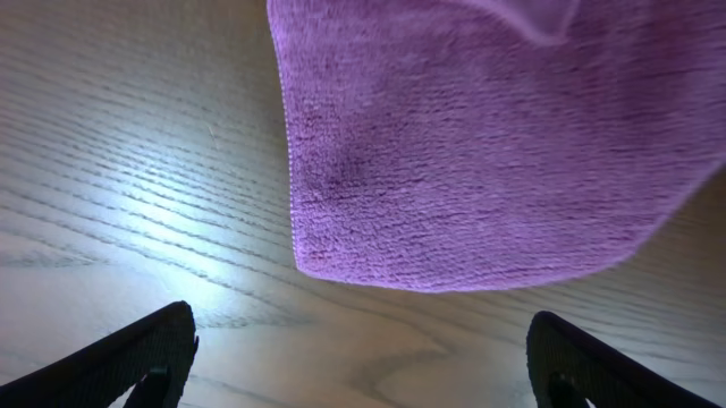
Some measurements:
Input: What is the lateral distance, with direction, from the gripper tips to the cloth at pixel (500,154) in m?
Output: 0.065 metres to the right
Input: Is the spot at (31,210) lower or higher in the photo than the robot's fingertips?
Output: higher
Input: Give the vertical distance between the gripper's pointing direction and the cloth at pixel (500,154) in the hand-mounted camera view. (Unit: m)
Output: 0.021 metres up
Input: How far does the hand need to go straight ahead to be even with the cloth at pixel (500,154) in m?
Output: 0.092 metres
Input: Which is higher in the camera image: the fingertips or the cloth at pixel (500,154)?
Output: the cloth at pixel (500,154)
